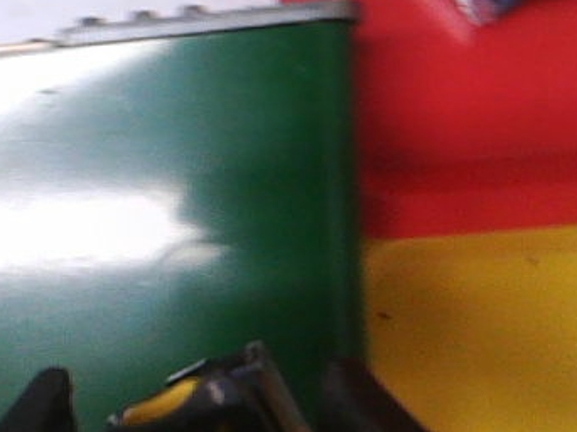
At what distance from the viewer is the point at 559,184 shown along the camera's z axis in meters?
0.264

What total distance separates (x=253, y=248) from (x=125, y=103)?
0.170 feet

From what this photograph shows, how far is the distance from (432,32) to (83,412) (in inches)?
6.71

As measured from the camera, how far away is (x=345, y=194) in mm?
224

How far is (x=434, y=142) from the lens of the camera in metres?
0.290

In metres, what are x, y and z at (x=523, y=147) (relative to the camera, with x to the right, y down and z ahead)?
(0.078, -0.023, 0.292)

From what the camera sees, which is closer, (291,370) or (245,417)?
(245,417)

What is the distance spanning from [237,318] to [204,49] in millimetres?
72

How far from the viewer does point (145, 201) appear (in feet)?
0.719

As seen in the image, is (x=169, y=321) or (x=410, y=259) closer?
(x=169, y=321)

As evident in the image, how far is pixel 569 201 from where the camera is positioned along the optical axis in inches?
10.36

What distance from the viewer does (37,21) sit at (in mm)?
286

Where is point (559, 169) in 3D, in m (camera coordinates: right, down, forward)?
(0.085, -0.015, 0.278)

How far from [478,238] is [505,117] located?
0.138ft

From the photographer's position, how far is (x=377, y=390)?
104 mm

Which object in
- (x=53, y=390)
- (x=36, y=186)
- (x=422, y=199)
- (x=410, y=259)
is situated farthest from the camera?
(x=410, y=259)

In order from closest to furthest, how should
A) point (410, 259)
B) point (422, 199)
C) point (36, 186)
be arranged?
point (36, 186) < point (422, 199) < point (410, 259)

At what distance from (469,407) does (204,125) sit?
142 millimetres

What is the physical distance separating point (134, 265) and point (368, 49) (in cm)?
12.0

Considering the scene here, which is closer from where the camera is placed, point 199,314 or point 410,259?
point 199,314

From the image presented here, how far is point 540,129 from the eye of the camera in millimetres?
292

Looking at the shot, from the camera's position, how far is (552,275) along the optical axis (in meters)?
0.294

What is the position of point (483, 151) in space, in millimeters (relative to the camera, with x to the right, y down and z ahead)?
(65, -22, 291)
